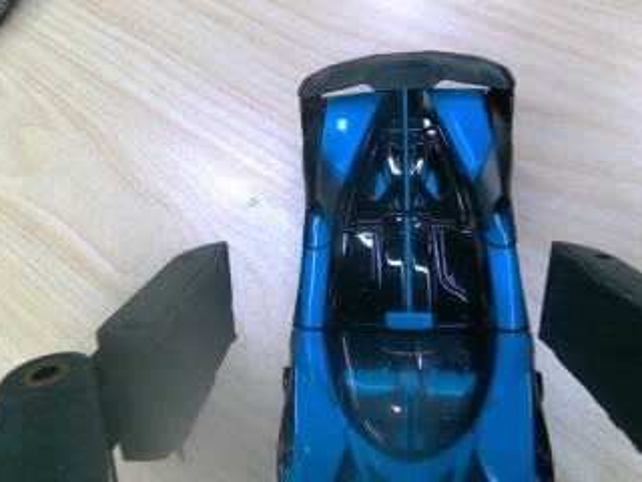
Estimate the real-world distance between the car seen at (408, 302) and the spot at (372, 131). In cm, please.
5.2cm or so.
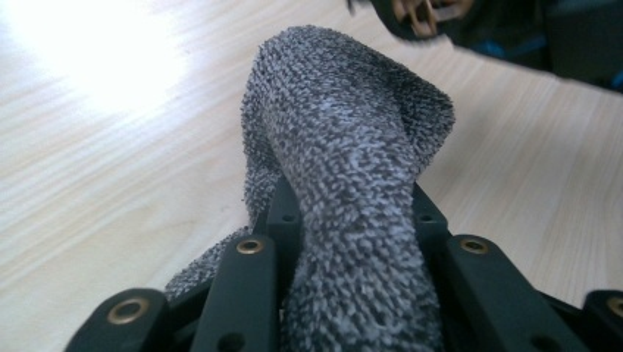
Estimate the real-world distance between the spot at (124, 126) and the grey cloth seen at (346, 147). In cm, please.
15.4cm or so.
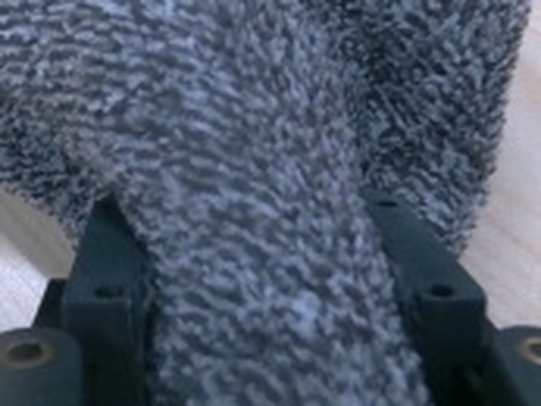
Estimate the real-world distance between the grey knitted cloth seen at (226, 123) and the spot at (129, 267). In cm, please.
2.1cm or so.
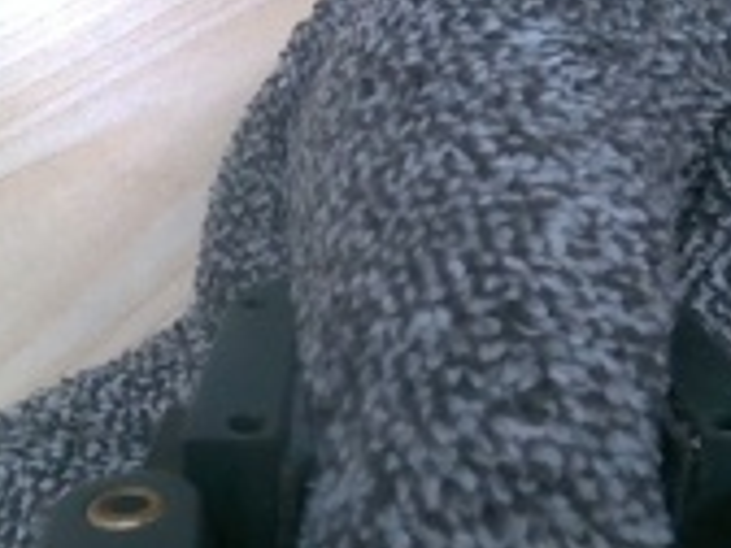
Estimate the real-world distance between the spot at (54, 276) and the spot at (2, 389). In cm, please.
2.1cm or so.
